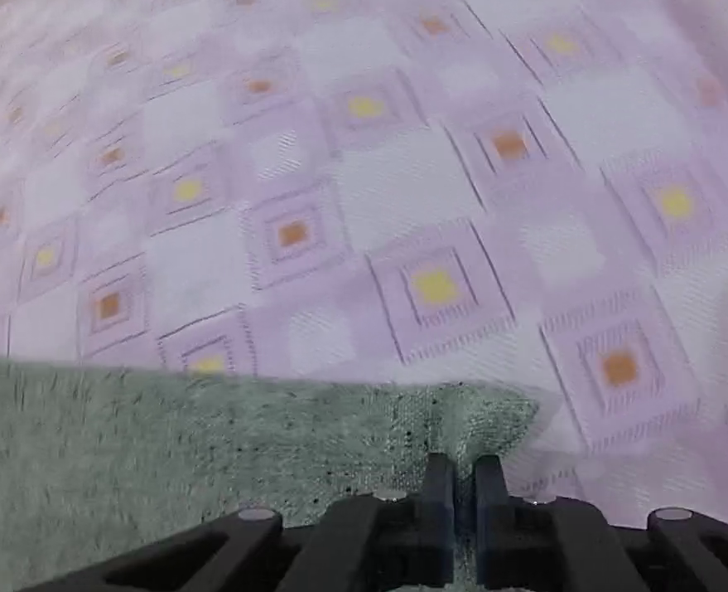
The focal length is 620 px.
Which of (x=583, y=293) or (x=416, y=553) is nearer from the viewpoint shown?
(x=416, y=553)

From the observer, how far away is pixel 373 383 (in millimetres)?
172

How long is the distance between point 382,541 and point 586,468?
7.8cm

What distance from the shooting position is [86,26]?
354 millimetres

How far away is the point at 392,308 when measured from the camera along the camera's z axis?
0.19 meters

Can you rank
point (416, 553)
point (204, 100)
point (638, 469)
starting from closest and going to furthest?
1. point (416, 553)
2. point (638, 469)
3. point (204, 100)

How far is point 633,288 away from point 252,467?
11.9 cm

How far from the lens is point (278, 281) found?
0.673ft

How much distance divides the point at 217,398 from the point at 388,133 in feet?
0.37

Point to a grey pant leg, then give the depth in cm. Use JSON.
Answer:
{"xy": [120, 455], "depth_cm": 18.6}

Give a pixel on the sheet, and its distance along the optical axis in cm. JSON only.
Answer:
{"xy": [534, 148], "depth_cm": 20.1}

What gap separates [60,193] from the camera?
0.27 meters

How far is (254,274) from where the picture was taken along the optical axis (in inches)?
8.27

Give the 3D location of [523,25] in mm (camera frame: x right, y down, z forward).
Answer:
(63, -115, 235)

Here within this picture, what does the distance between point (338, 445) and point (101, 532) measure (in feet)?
0.28

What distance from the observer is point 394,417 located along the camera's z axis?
0.16 meters

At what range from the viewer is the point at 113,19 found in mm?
344

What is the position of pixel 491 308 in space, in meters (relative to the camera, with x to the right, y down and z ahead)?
(0.037, 0.003, 0.177)

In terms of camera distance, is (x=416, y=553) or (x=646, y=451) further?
(x=646, y=451)
